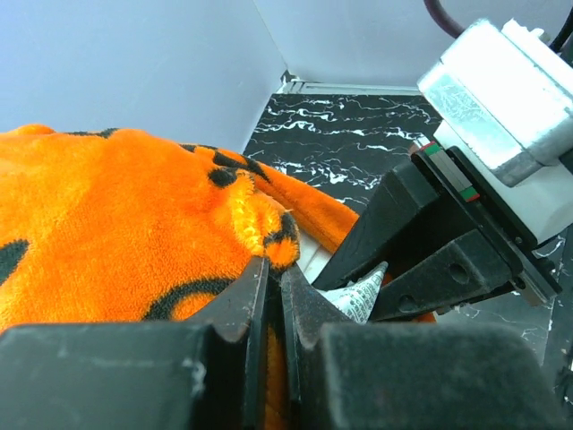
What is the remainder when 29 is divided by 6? The remainder is 5, because 6 times 4 is 24 and 29 minus 24 is 5.
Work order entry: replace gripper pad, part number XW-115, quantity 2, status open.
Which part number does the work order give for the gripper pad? Part number XW-115
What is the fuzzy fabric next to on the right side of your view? The fuzzy fabric is next to the black jaws of another robot gripper.
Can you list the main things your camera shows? I can see a fuzzy orange cloth with black markings, black gripper fingers, another robot gripper with a silver and white body, a dark marbled surface and pale walls.
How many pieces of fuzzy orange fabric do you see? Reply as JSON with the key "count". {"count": 1}
Please report the distance between the lens and the point at 358,296. Roughly 17 cm
